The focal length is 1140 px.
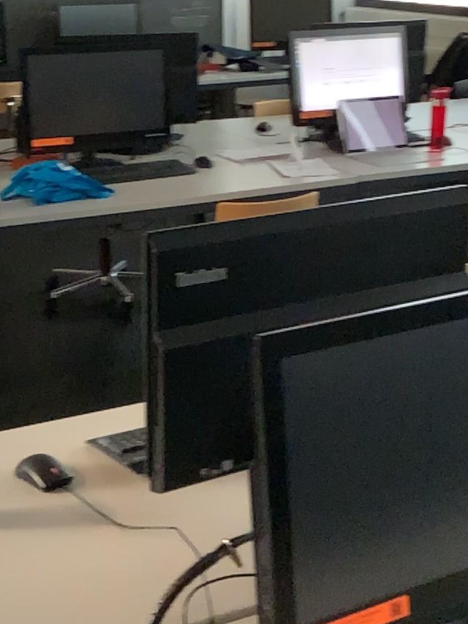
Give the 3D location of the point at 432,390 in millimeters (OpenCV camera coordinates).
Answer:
(226, 90, 1306)

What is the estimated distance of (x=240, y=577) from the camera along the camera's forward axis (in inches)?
62.4

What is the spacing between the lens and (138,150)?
436cm

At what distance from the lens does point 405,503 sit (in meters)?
1.32

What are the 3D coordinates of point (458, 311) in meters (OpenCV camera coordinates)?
(0.26, 0.00, 1.31)

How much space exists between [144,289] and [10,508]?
1.48 feet

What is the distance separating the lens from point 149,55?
4.65 metres

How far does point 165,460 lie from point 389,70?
3479mm

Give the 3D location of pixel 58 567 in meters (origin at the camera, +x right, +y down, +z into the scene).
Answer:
(-0.25, 0.36, 1.61)

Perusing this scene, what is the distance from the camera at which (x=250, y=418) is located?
1.20 meters

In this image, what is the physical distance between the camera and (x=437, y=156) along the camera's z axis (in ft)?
14.7

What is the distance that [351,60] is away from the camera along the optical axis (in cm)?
472

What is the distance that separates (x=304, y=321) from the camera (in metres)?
1.29

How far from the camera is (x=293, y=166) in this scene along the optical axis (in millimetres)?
4305
